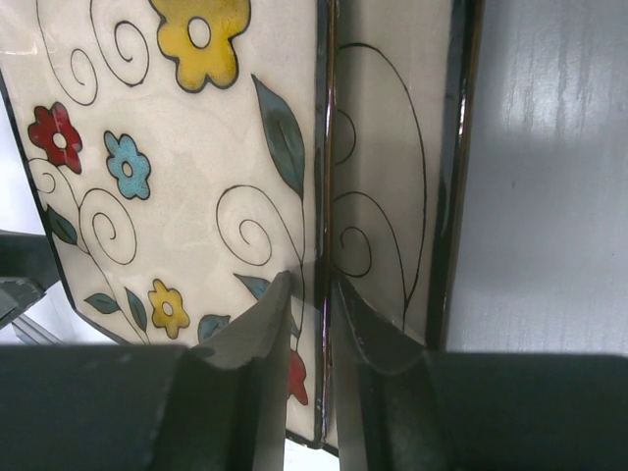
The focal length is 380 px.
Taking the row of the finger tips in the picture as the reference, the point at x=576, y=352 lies below it.
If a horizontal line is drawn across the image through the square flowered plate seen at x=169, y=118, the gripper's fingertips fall below it.
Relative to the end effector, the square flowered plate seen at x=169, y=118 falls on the left.
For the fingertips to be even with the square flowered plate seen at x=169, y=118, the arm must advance 2.2 inches.
